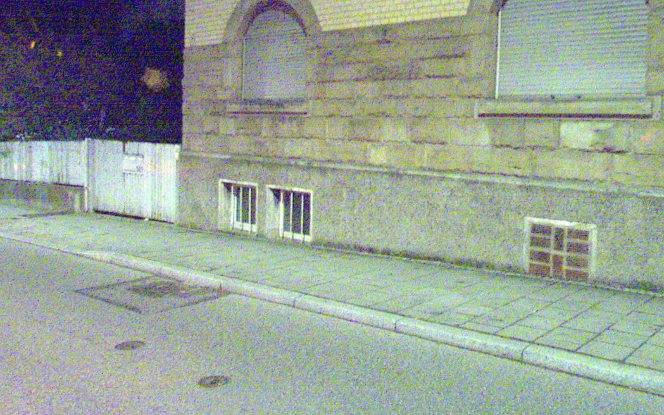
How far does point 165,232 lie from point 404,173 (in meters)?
4.85

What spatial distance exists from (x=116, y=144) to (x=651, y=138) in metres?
10.2

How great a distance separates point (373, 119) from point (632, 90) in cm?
317

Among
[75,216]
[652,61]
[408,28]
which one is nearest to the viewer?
[652,61]

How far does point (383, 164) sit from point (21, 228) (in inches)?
294

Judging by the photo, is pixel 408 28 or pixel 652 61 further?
pixel 408 28

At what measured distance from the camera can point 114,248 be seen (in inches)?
365

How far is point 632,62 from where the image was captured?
5.94m

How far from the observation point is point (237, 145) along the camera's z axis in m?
9.97

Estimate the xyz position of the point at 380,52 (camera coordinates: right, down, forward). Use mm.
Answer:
(612, -1903, 7834)

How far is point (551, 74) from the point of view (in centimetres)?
651

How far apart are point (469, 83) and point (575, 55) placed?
1.17m

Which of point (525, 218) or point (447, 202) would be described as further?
point (447, 202)

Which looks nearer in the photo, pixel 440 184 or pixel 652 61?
pixel 652 61

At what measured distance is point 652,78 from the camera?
5.69 m

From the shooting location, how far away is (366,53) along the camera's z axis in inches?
314

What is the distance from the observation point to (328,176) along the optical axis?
8562mm

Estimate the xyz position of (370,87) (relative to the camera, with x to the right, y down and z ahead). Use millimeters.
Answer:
(495, -1498, 7993)

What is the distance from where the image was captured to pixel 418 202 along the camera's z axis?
7.52 m

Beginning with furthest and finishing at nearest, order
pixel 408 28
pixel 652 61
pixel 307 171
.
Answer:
1. pixel 307 171
2. pixel 408 28
3. pixel 652 61

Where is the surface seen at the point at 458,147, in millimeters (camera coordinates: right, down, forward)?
(1456, -662, 7146)

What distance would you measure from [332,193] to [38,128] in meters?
10.8

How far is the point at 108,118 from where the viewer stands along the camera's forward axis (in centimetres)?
1878
